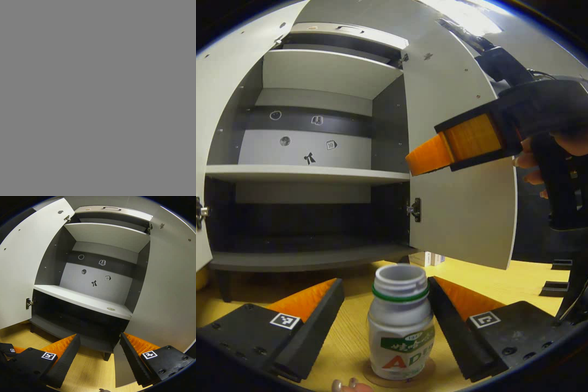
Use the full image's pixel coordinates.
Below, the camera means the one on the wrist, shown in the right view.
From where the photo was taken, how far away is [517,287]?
32.9cm

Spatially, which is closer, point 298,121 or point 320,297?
point 320,297

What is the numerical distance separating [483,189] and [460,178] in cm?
5.7

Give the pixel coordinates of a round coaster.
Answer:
[377,379]

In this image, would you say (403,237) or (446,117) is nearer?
(446,117)

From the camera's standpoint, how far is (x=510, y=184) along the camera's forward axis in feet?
0.746

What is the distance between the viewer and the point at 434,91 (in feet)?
1.182

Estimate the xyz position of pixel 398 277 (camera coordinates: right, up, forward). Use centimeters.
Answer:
(0.5, -7.3, 12.4)

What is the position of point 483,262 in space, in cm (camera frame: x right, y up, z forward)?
(16.5, -13.3, 26.2)

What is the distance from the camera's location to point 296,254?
0.329 metres

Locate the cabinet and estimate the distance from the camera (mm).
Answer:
(308, 174), 307 mm

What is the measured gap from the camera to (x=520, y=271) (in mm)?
419

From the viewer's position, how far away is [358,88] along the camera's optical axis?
593mm

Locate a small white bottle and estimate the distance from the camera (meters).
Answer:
[400,327], 0.094 meters

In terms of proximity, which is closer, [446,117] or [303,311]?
[303,311]

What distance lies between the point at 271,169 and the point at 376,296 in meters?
0.289

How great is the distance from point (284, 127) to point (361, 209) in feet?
1.502

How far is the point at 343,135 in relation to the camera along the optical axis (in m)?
0.627

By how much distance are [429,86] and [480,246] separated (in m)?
0.449

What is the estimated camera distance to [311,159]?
0.567 meters
